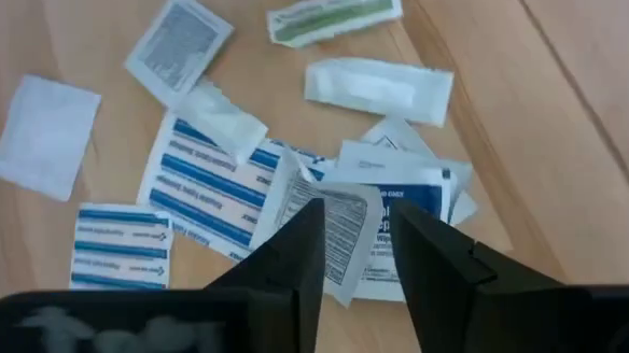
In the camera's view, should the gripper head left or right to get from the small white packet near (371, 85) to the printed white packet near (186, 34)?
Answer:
left
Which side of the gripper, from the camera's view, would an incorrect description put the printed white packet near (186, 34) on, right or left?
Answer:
right
